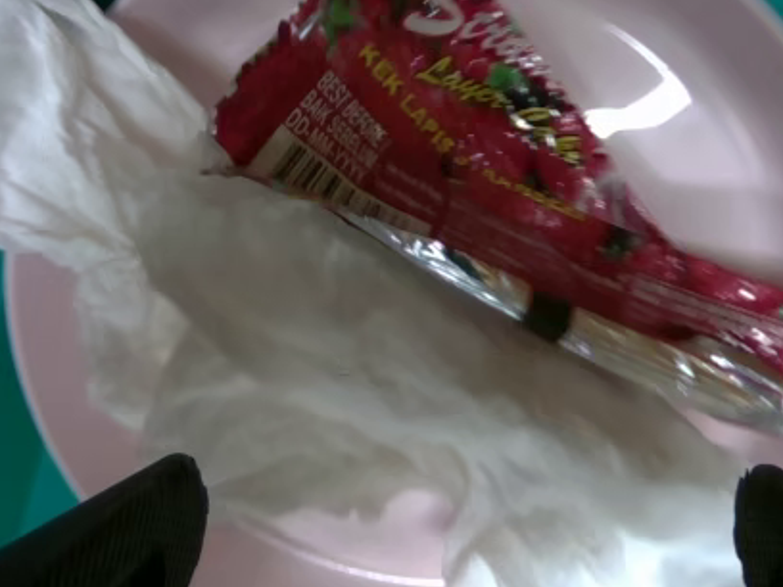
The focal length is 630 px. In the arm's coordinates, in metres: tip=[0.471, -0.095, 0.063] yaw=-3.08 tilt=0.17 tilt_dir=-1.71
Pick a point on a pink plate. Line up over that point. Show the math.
Pink plate: pixel (684, 66)
Where the gripper would land: (465, 433)
Error right in the image: about 0.046 m
Error up in the image: about 0.064 m
Image right, in the arm's axes = (cos(yaw), sin(yaw)) = (cos(-3.08), sin(-3.08)) = (-0.998, -0.062)
Image up, in the arm's axes = (-sin(yaw), cos(yaw)) = (0.062, -0.998)
Move = error right * image right + error up * image up = 0.046 * (-0.998, -0.062) + 0.064 * (0.062, -0.998) = (-0.042, -0.067) m
Goal = tip + move = (0.471, -0.095) + (-0.042, -0.067) = (0.429, -0.162) m
Length of the move = sqrt((-0.042)^2 + (-0.067)^2) = 0.079 m
Lined up before moving (within 0.02 m)? 0.079 >= 0.02, so no
